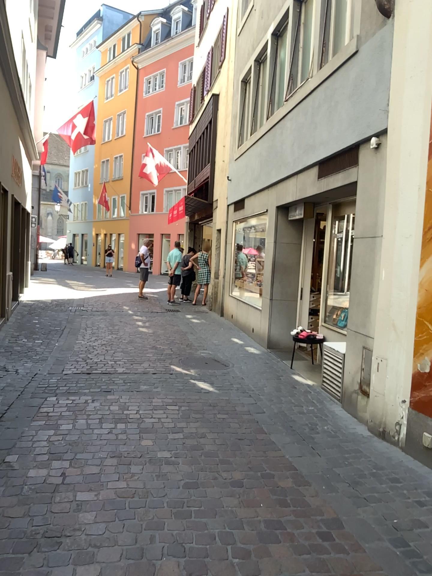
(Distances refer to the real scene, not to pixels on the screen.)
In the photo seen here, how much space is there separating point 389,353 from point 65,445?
8.40 feet

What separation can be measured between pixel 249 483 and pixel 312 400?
2.06 m

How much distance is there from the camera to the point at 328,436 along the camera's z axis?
393cm

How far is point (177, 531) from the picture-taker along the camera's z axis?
242 cm

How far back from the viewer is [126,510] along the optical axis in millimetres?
2578

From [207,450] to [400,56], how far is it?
11.0ft

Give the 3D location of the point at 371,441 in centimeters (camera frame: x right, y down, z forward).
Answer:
(124, 124, 386)

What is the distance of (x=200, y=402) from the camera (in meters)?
4.59

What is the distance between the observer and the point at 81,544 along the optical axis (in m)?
2.28

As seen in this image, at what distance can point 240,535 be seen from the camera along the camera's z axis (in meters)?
2.43

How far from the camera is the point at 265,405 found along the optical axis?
15.3 feet

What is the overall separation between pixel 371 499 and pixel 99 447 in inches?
72.2

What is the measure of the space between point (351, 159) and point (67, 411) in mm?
3626

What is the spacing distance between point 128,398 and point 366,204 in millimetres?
2853

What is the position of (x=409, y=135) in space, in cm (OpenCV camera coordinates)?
(147, -116, 368)

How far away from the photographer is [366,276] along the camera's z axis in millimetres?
4410

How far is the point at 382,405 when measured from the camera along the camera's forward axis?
393 centimetres

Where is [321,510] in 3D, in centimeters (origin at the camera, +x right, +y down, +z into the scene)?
(60, 128, 274)
